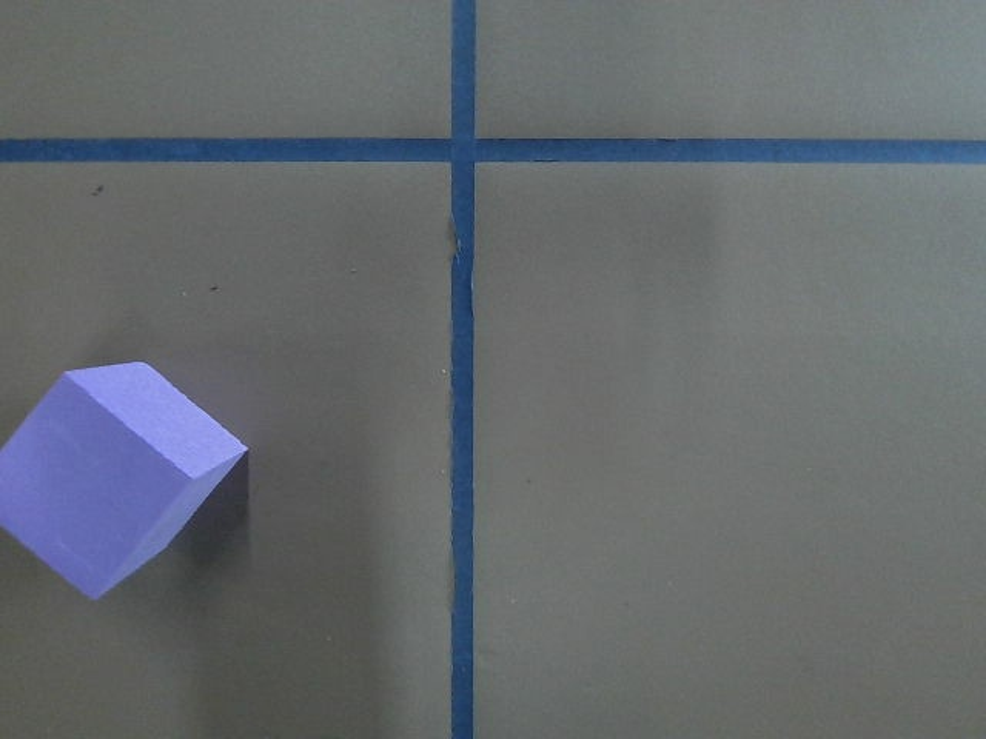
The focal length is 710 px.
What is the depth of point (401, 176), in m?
0.311
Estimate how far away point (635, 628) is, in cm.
32.6
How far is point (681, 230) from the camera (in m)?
0.314
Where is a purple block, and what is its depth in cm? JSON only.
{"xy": [114, 461], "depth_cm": 25.7}
